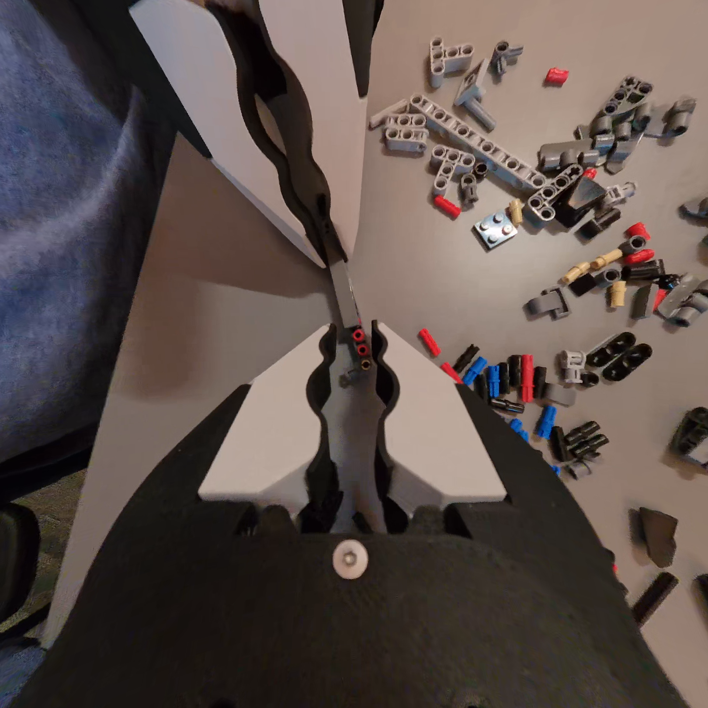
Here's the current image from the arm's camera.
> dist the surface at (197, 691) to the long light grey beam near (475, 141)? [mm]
215 millimeters.
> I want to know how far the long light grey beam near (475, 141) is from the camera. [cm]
15.9 centimeters.
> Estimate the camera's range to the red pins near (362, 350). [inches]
6.2 inches.
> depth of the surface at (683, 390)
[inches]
5.5 inches.
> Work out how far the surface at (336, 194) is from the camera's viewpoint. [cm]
12.6 centimeters.
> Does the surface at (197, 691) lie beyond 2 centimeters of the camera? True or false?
True.
